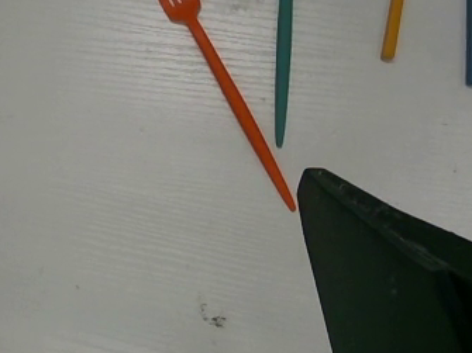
Input: From the camera's view, if the gripper moved a little leftward, would the space between it and the teal fork near (x=283, y=10) get smaller or larger?
(A) smaller
(B) larger
Output: B
Input: If a waterline drawn on the image rose steadily from its bottom edge, which of the orange fork near (x=227, y=86) or the teal fork near (x=283, y=10) would it reach first?
(A) the teal fork
(B) the orange fork
Output: B
